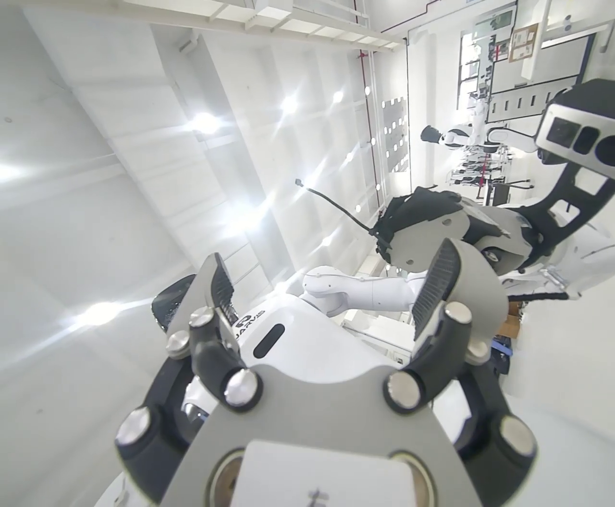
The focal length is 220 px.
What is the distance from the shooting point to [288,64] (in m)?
5.249

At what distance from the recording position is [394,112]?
22.383 feet

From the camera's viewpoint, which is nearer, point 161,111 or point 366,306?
point 366,306

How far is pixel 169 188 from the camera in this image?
4277 mm

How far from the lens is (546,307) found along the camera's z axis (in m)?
2.626

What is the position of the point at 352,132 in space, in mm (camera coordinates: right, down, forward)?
(877, -3427, 6970)

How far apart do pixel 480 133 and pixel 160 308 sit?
3.063 meters

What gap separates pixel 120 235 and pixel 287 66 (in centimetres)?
518.2

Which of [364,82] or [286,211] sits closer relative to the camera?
[286,211]

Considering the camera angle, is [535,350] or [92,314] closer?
[535,350]

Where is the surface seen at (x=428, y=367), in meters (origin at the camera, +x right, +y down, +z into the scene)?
(0.031, 0.039, 0.063)

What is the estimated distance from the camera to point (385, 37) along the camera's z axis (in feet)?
19.373

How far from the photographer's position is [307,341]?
0.384 meters

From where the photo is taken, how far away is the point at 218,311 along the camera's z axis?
88mm

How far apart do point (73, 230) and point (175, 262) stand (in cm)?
156.1

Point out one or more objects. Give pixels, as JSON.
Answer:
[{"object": "tie", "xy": [352, 217]}]

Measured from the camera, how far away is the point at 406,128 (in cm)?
678.6

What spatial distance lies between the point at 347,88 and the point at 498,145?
5.626m
